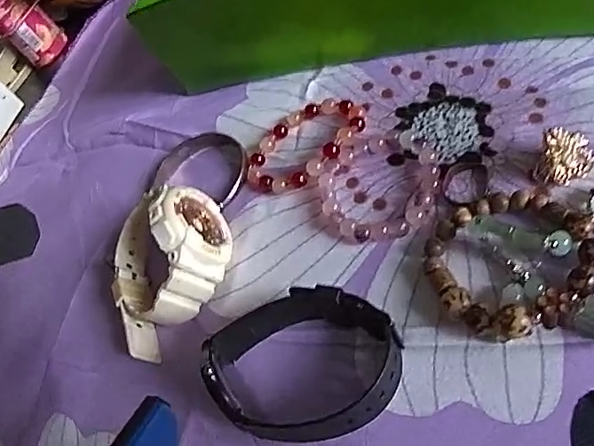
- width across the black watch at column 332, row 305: 6.7 centimeters
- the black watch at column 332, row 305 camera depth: 20.2 centimeters
